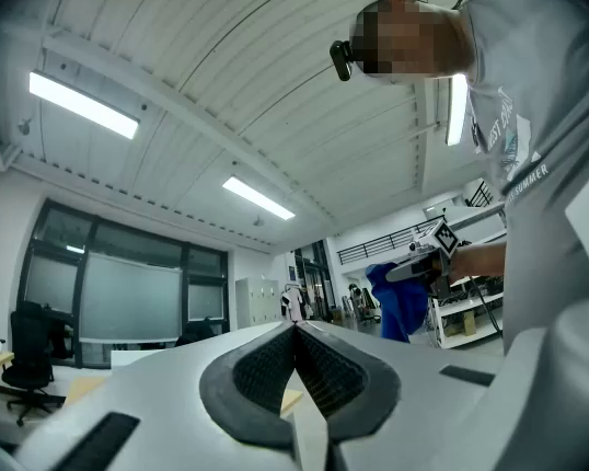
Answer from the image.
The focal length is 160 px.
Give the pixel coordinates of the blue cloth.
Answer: <399, 300>
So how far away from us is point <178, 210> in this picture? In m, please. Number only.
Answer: 2.60
